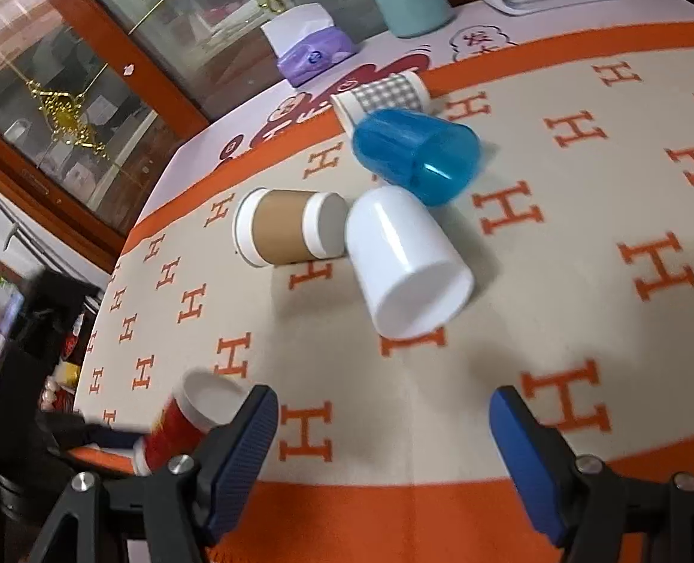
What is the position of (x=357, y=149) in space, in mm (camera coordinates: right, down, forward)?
(7, -118, 315)

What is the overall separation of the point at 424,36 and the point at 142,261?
1.952ft

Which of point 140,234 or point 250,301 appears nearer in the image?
point 250,301

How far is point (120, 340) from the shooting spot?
47.5 centimetres

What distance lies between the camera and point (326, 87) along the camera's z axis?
0.536 metres

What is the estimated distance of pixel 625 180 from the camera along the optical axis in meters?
0.204

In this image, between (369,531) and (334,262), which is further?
(334,262)

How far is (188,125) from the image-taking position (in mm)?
789

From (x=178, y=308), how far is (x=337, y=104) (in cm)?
29.6

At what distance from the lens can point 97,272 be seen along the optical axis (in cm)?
129.3

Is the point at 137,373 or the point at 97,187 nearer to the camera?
the point at 137,373

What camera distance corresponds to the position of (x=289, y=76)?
0.581m

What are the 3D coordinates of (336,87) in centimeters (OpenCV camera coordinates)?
(-2.3, -30.5, 51.9)

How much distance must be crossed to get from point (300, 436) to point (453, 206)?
0.208 metres

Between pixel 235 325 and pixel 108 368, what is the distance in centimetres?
29.9

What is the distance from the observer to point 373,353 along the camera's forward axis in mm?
246

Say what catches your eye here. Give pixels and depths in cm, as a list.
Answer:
- brown-sleeved cup (287,230): 28.6 cm
- checked cup (382,98): 31.7 cm
- blue plastic cup (418,152): 24.0 cm
- H-patterned cloth (652,182): 19.1 cm
- white cup (406,265): 19.2 cm

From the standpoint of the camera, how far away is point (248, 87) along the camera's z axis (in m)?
0.733
